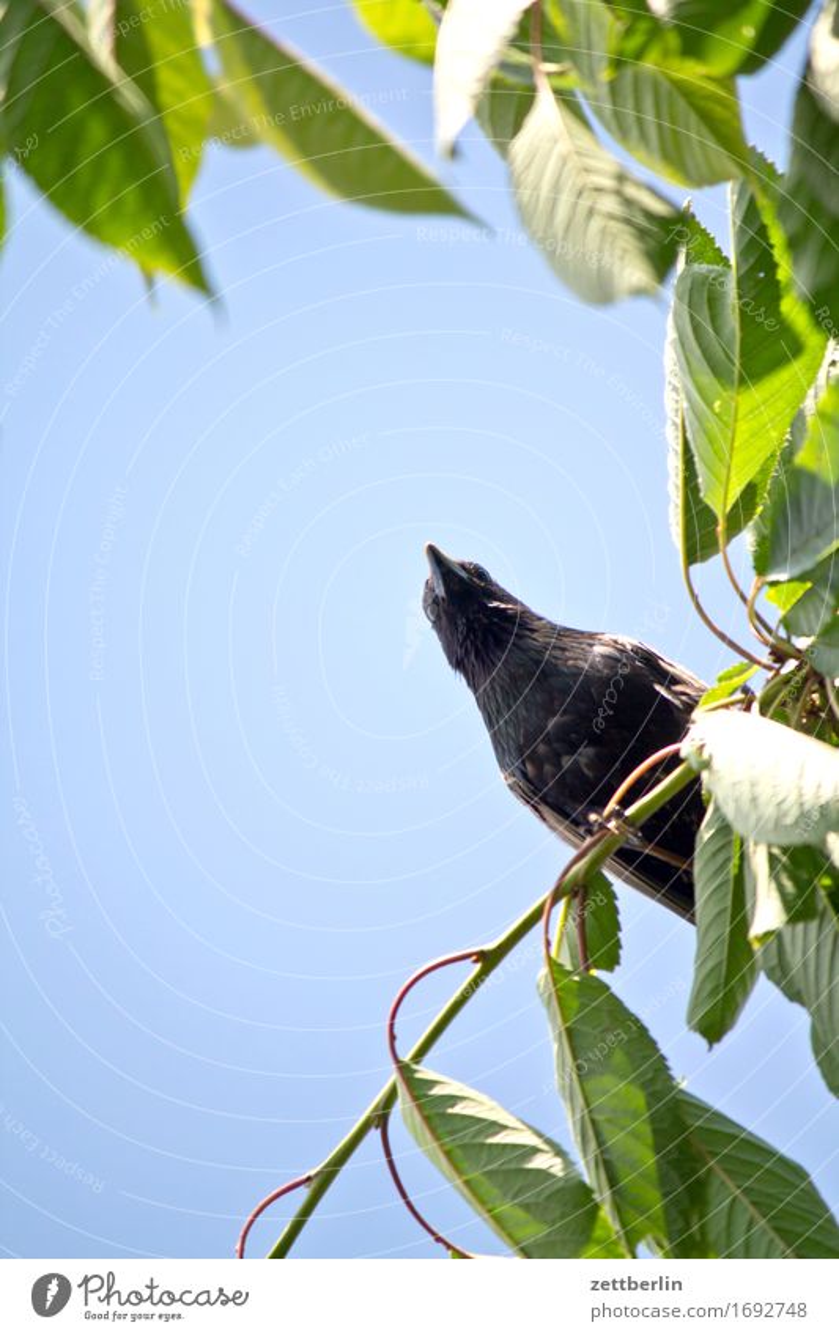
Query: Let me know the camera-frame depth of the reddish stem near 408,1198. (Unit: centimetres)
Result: Around 67.1 centimetres
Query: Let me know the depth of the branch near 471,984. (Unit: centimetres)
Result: Around 67.0 centimetres
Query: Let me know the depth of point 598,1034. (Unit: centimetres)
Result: Around 69.0 centimetres
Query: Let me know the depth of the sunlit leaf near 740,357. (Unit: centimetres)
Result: Around 66.0 centimetres
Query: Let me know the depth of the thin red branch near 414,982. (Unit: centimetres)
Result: Around 67.9 centimetres
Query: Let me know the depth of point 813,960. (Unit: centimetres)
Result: Around 66.6 centimetres
